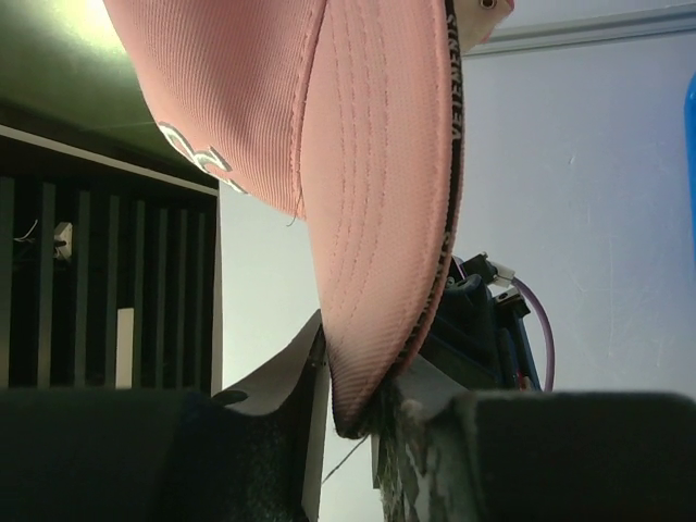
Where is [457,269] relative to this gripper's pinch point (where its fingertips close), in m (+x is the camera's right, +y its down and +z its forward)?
(0.079, -0.016, 0.167)

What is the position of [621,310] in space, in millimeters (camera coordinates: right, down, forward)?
(413, 68, 645)

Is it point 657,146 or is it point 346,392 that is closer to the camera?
point 346,392

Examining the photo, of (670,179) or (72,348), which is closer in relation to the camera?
(670,179)

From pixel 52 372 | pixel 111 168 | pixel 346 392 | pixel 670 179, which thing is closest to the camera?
pixel 346 392

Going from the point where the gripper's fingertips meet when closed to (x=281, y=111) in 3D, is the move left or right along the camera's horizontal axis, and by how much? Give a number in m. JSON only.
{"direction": "left", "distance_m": 0.021}

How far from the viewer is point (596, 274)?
657 mm

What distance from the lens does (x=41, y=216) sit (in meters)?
1.69

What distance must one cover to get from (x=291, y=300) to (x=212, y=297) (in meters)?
2.01

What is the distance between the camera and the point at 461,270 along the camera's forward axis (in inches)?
12.37

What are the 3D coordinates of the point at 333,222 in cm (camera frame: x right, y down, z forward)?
(-0.5, -1.2, 11.5)

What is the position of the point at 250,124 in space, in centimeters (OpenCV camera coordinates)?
(-3.3, -4.6, 13.9)

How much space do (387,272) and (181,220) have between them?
2.54m

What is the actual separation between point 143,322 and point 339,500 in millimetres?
1743

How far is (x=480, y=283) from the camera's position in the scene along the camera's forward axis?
0.876 ft

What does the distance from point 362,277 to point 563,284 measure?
657 mm

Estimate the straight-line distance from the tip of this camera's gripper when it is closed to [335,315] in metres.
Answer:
0.03

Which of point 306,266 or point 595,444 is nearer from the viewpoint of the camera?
point 595,444

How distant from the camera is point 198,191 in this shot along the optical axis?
2.56m

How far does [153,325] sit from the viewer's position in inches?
88.57

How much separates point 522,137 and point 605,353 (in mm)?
367

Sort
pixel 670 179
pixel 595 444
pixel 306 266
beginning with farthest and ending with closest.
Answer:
pixel 306 266
pixel 670 179
pixel 595 444

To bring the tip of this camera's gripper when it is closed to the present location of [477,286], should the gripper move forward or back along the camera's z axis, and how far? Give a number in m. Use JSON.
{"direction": "forward", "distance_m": 0.112}

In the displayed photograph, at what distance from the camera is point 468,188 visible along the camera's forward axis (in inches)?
28.45

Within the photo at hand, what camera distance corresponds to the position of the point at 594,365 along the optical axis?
0.66 metres

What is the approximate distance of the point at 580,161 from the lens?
2.187ft

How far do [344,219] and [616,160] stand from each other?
2.278 ft
